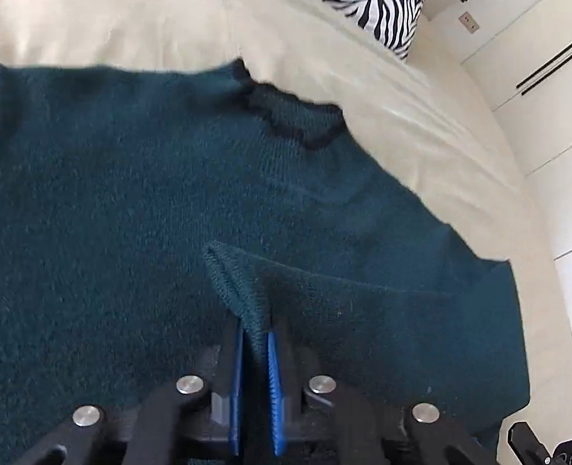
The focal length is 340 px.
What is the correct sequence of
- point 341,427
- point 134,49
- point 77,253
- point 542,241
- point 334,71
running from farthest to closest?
1. point 542,241
2. point 334,71
3. point 134,49
4. point 77,253
5. point 341,427

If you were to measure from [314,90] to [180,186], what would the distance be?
0.735 ft

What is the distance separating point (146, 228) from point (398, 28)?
2.164ft

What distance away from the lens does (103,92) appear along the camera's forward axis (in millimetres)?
179

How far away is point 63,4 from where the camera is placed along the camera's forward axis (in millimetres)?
194

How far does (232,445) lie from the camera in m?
0.069

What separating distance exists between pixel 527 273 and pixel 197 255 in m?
0.728

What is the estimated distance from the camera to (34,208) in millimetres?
134

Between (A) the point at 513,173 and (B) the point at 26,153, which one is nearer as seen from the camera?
(B) the point at 26,153

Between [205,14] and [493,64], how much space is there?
2148 millimetres

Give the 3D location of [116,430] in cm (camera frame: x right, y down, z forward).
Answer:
(-3.9, 4.8, 6.4)

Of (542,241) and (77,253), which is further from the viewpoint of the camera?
(542,241)

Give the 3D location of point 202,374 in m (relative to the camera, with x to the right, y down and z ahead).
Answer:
(-0.023, 0.040, 0.087)

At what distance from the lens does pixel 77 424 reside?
0.194 feet

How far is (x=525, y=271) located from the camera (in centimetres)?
59.9

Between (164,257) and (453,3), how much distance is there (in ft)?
6.836

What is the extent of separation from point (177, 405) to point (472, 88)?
1339 mm

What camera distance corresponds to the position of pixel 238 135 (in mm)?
226

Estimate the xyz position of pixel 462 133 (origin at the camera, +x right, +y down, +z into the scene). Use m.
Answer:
(0.386, -0.209, 0.644)

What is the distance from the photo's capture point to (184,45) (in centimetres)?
25.7

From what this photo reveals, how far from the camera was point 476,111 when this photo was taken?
0.873 m

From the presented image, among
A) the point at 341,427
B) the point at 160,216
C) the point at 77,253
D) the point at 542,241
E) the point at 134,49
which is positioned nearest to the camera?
the point at 341,427

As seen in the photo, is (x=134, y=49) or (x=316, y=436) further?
(x=134, y=49)
